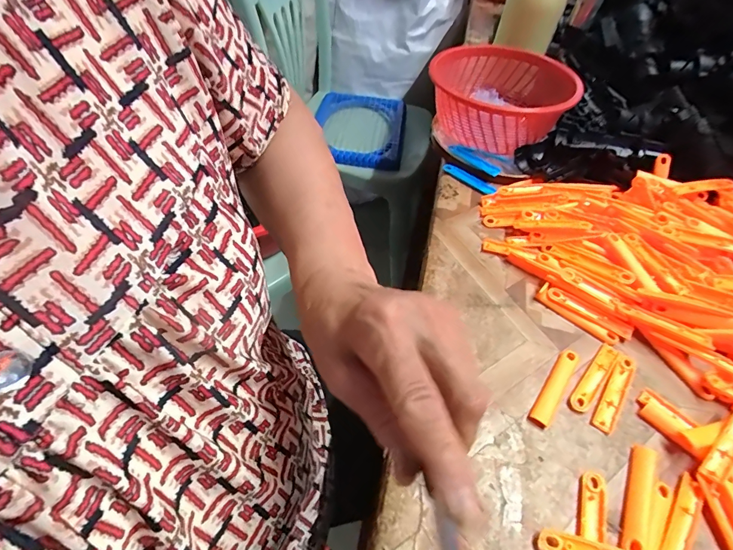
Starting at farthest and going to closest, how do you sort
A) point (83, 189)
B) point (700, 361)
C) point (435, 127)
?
point (435, 127), point (700, 361), point (83, 189)

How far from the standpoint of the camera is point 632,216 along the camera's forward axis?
1.330 ft

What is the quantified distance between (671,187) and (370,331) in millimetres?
420

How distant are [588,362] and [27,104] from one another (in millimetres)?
388

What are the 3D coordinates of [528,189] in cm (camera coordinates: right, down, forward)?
(18.4, -9.7, 44.8)

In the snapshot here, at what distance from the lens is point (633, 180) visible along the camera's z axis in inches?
16.91

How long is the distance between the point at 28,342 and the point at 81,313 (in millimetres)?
19

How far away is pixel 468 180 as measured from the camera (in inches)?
19.13

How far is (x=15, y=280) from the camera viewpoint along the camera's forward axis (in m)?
0.133

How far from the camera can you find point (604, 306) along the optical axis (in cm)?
35.7

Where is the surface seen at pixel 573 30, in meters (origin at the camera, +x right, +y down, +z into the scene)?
(0.304, -0.359, 0.581)

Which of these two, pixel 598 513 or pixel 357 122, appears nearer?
pixel 598 513

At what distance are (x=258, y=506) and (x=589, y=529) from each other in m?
0.208

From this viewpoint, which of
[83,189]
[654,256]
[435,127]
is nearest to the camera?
[83,189]

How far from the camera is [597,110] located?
52.0 cm

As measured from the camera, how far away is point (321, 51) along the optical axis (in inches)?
45.61

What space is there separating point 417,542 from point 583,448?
0.463 feet

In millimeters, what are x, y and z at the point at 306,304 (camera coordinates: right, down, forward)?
(-36, 18, 235)

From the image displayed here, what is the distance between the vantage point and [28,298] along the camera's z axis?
13.5 centimetres

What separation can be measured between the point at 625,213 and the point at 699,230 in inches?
2.53

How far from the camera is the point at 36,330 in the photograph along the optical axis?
0.446 feet

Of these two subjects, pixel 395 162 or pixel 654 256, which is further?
pixel 395 162

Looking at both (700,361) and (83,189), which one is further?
(700,361)
